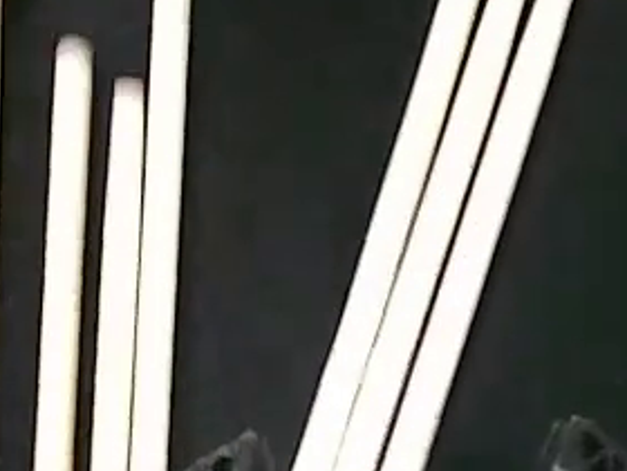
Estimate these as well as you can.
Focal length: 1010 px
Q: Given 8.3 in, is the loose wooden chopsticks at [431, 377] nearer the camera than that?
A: yes
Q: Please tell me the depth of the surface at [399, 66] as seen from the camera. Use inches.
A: 6.6 in
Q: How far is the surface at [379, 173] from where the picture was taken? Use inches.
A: 6.6 in
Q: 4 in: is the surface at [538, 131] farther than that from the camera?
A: yes
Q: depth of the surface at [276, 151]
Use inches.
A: 6.6 in
